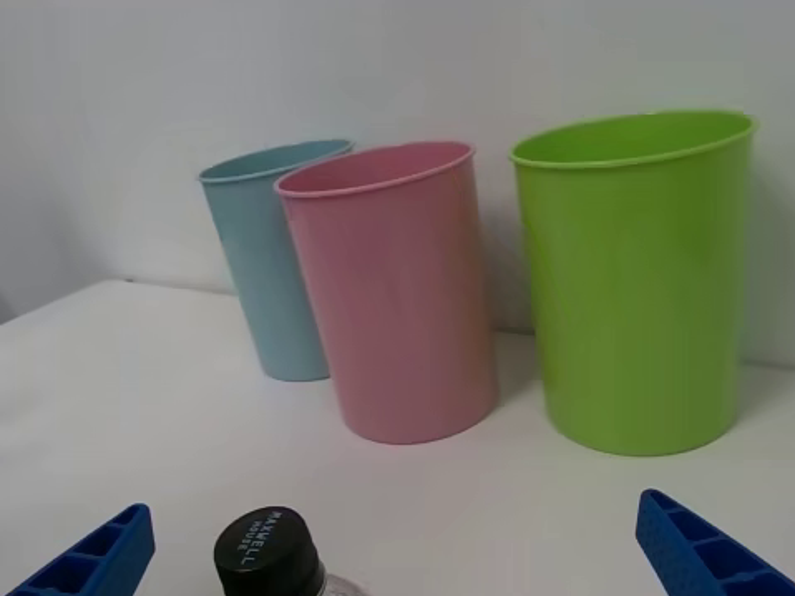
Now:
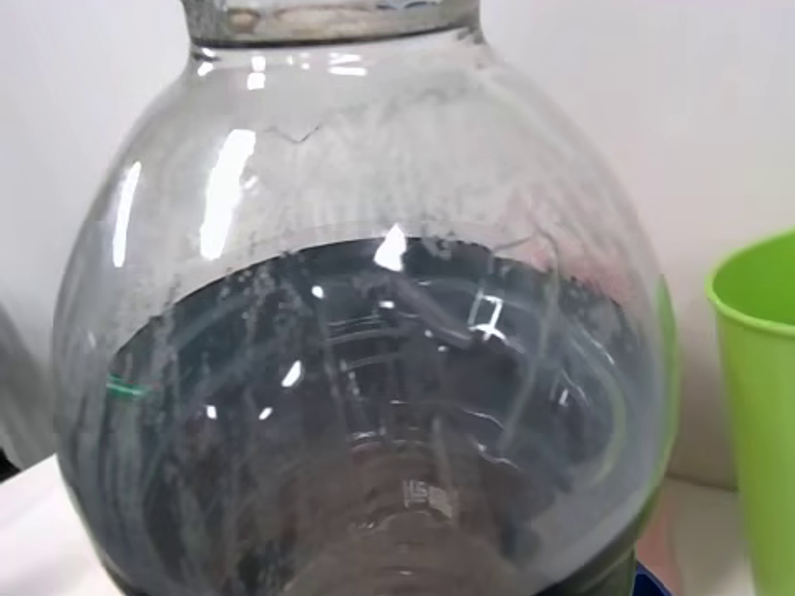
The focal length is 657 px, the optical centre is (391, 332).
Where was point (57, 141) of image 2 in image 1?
out of view
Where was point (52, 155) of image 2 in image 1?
out of view
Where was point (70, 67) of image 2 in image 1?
out of view
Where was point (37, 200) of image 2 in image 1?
out of view
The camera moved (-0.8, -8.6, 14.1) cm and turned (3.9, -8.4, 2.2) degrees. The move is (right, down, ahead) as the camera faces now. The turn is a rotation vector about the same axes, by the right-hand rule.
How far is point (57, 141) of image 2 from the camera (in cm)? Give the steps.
Match in image 1: out of view, so can't triangulate
Estimated depth ≈ 107.3 cm
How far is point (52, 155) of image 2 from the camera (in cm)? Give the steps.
Match in image 1: out of view, so can't triangulate
Estimated depth ≈ 111.1 cm
